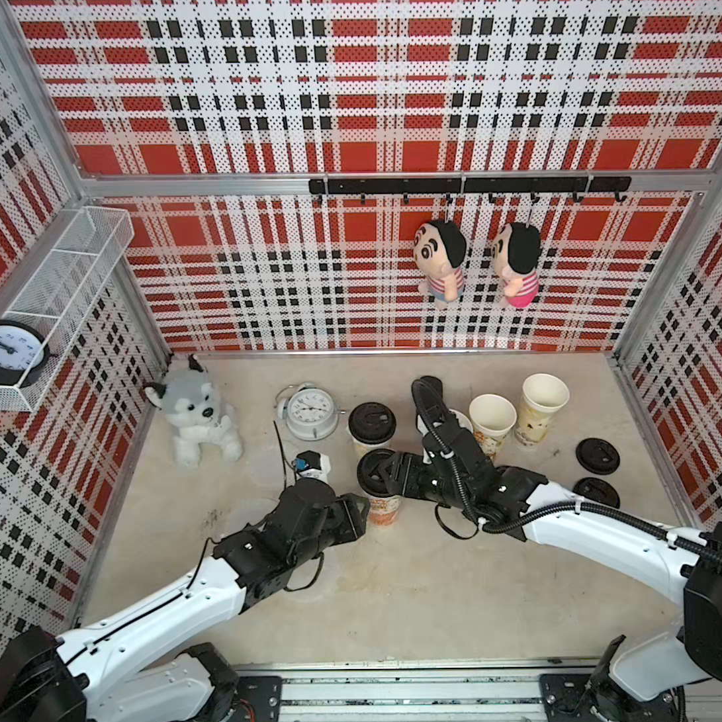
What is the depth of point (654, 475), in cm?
102.2
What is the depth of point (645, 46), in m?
0.77
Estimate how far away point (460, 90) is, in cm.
81.1
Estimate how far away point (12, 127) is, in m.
0.77
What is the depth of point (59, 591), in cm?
86.1
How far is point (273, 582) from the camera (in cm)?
58.3
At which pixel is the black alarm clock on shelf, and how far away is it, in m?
(13, 354), 0.656 m
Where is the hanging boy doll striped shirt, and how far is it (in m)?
(441, 247), 0.926 m
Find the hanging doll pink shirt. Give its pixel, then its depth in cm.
(516, 256), 95.9 cm
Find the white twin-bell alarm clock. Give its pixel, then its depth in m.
(308, 412), 1.071 m
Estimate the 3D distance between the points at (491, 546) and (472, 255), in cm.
61.8
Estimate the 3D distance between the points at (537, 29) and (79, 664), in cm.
100.2
